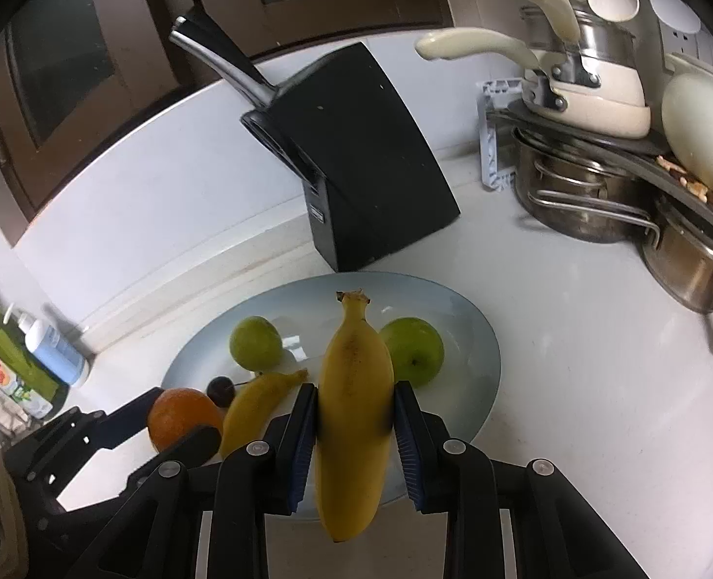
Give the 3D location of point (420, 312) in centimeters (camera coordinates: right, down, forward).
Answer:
(5.6, 2.0, 25.9)

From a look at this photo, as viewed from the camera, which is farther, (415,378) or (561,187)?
(561,187)

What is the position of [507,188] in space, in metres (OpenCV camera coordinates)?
(0.228, -0.156, 0.398)

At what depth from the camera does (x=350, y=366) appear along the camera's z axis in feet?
0.35

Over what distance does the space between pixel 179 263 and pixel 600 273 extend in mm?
520

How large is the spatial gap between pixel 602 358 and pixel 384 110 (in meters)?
0.29

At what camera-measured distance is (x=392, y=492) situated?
0.487 feet

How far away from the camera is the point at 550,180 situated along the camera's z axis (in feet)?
0.89

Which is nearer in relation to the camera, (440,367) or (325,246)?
(440,367)

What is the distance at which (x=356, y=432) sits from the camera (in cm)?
9.7

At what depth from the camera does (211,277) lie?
0.38 m

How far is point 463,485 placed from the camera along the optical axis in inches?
2.30

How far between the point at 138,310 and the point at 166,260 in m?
0.10

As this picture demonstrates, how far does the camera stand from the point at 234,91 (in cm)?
26.5

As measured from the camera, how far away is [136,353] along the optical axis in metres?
0.34

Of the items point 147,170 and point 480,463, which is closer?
point 480,463

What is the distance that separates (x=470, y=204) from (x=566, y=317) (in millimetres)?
217

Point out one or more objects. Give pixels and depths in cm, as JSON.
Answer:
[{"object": "small banana", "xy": [252, 408], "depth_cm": 20.8}, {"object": "yellow banana", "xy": [355, 415], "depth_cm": 9.9}]
